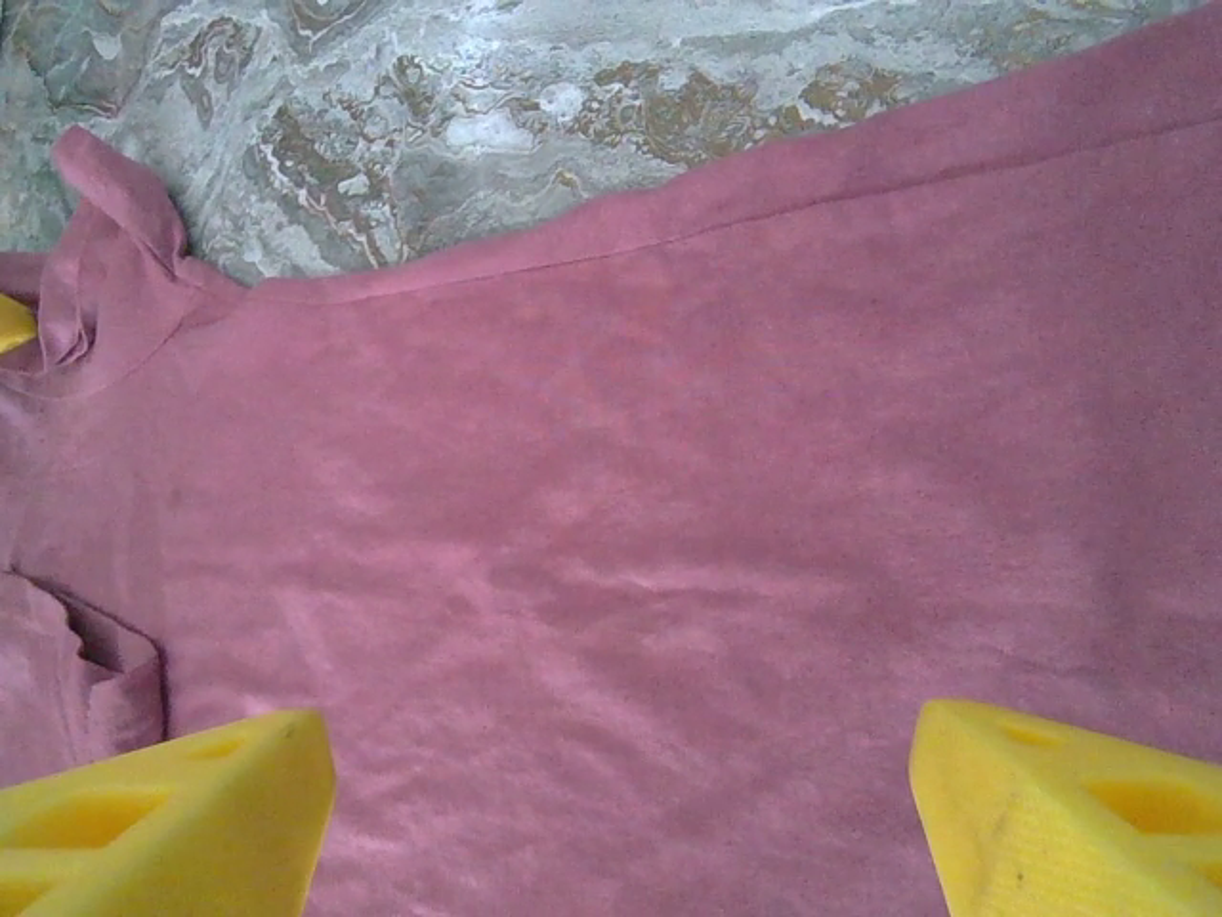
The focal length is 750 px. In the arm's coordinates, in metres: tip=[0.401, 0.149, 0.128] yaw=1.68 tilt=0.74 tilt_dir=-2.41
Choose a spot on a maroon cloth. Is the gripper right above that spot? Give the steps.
Maroon cloth: pixel (621, 511)
Going straight down, the gripper lands at: (824, 648)
Gap right in the image ≈ -0.056 m
Gap up in the image ≈ 0.037 m
Image right, in the arm's axes = (cos(yaw), sin(yaw)) = (cos(1.68), sin(1.68)) = (-0.109, 0.994)
Image up, in the arm's axes = (-sin(yaw), cos(yaw)) = (-0.994, -0.109)
Move = gap right · image right + gap up · image up = -0.056 · (-0.109, 0.994) + 0.037 · (-0.994, -0.109) = (-0.031, -0.060) m
New position = tip + move = (0.401, 0.149) + (-0.031, -0.060) = (0.370, 0.089) m
Distance to move = √((-0.031)² + (-0.060)²) = 0.068 m
Lined up (within 0.02 m)? 0.068 ≥ 0.02, so no
